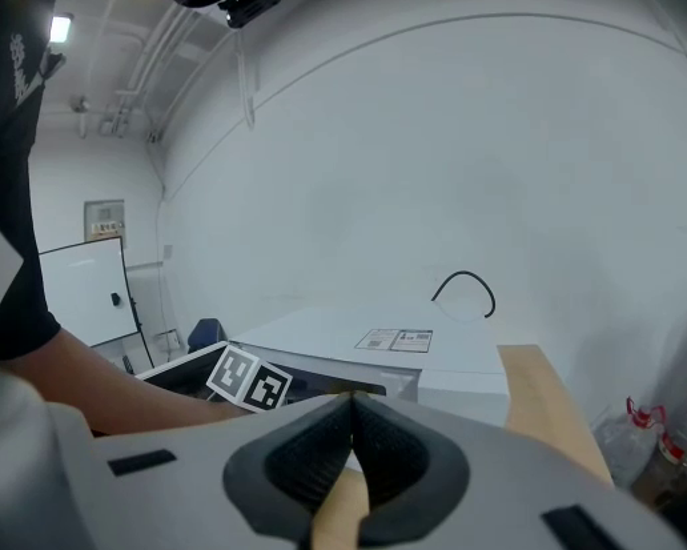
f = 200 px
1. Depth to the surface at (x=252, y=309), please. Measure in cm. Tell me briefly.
The estimated depth of the surface at (x=252, y=309) from the camera is 116.7 centimetres.
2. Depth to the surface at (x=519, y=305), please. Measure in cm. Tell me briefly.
The estimated depth of the surface at (x=519, y=305) from the camera is 52.0 centimetres.
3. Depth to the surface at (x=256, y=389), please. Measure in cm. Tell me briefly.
The estimated depth of the surface at (x=256, y=389) from the camera is 22.3 centimetres.
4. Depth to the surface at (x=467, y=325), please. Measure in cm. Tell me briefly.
The estimated depth of the surface at (x=467, y=325) from the camera is 26.0 centimetres.
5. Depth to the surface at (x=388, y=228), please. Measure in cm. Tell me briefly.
The estimated depth of the surface at (x=388, y=228) from the camera is 70.9 centimetres.
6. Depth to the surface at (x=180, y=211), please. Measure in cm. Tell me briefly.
The estimated depth of the surface at (x=180, y=211) from the camera is 153.0 centimetres.
